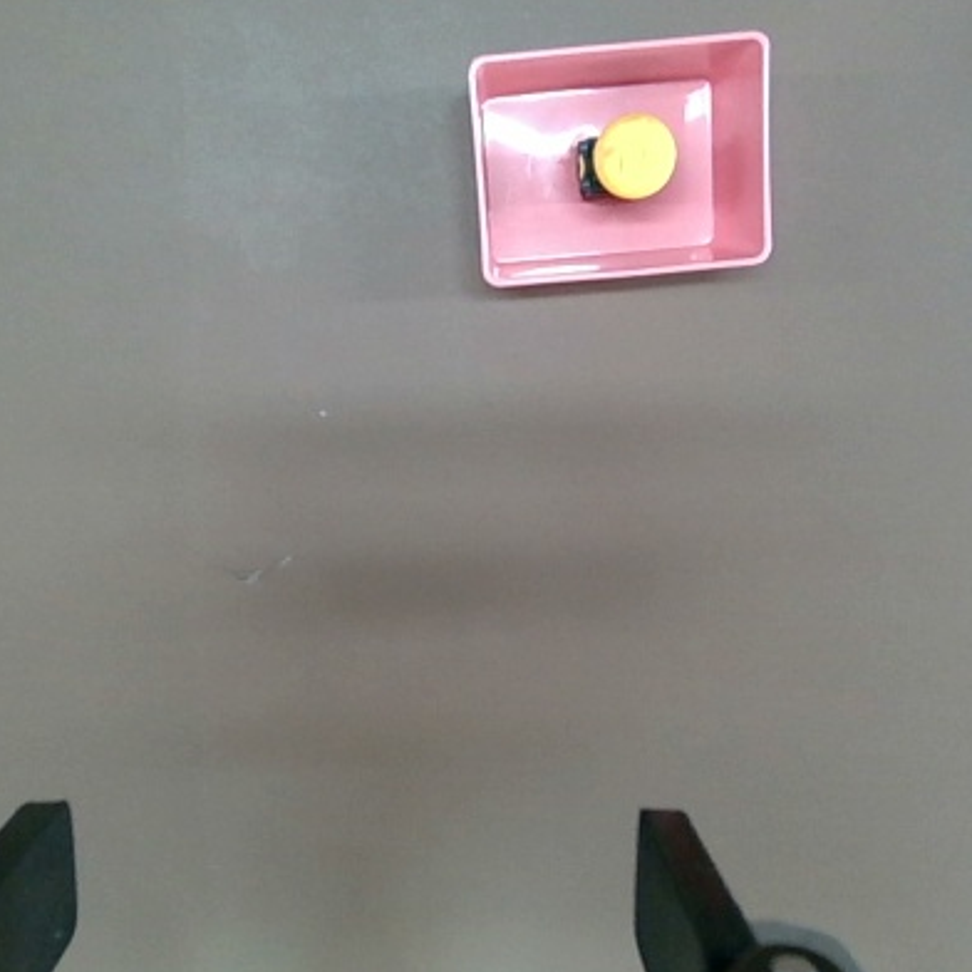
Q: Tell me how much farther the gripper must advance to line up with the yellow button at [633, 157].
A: It's 312 millimetres.
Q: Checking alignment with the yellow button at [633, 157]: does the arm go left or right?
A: The answer is right.
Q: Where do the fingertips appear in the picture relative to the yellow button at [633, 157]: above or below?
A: The fingertips appear below the yellow button at [633, 157] in the picture.
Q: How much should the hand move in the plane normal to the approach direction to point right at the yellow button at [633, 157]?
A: The gripper should go 111 millimetres to the right and 180 millimetres up.
